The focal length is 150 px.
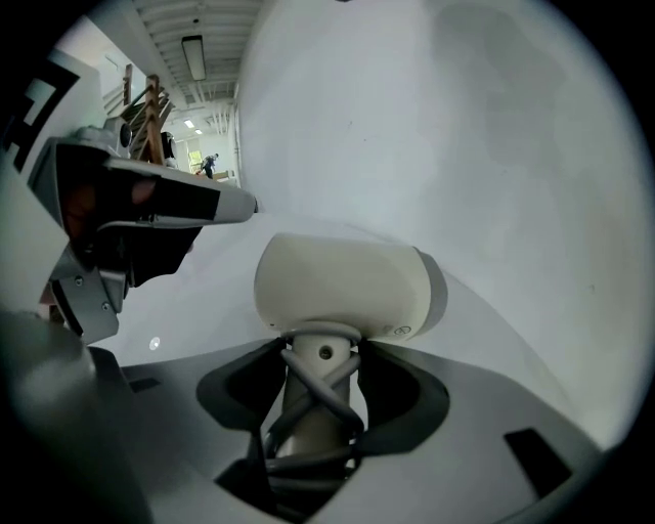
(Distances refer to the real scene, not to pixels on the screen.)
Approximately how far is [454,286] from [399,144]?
0.255 meters

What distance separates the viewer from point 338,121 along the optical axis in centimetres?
30.7

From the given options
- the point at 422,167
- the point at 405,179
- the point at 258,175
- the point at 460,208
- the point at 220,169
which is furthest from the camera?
the point at 220,169

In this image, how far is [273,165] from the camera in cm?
81.5

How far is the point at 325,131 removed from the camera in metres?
0.357

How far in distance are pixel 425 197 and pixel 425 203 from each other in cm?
1.0

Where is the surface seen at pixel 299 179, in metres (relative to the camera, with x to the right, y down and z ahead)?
(-0.114, -0.336, 0.584)

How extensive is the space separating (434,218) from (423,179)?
6.6 centimetres

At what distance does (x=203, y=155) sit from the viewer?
434.9 centimetres

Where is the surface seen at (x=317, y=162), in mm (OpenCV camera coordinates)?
(-30, -316, 442)

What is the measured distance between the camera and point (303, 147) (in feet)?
1.579

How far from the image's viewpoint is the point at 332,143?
35.7cm

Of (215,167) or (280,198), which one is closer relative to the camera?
(280,198)

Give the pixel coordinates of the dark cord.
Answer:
(307,404)

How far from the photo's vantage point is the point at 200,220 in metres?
0.107

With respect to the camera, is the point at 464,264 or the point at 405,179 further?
the point at 405,179

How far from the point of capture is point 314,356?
0.079m

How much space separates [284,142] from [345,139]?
460mm
